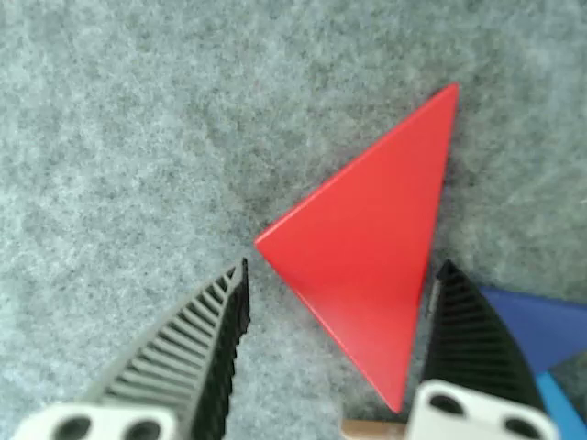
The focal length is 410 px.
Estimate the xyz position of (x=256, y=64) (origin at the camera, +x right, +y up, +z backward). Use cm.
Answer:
(-1.0, 4.3, -11.5)

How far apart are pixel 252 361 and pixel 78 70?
10.2 centimetres

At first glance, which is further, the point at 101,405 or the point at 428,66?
the point at 428,66

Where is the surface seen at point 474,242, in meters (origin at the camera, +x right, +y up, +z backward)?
(0.053, -0.006, -0.120)

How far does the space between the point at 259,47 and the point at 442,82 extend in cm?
5.1

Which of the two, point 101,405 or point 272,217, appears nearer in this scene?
point 101,405

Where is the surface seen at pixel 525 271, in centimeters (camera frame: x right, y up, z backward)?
(6.7, -1.5, -12.1)

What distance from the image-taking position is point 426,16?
0.358 feet

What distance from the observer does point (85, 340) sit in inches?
5.31

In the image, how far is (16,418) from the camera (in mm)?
143

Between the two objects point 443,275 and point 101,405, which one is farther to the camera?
point 443,275

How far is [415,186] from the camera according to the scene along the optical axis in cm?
11.0

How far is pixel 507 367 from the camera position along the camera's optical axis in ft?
0.272

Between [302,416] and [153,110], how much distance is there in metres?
0.107

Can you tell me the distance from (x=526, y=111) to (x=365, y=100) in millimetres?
43

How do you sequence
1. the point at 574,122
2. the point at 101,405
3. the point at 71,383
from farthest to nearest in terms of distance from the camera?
the point at 71,383
the point at 574,122
the point at 101,405

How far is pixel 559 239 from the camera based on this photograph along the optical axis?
11.8cm

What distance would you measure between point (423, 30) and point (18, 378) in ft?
0.544

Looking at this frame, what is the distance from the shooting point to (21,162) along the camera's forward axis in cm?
12.5

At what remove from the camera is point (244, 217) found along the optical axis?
0.124 meters

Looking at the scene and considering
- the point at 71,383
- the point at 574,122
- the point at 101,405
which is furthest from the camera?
the point at 71,383

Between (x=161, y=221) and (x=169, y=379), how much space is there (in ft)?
0.184

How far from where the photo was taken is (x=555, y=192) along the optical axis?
0.379 feet
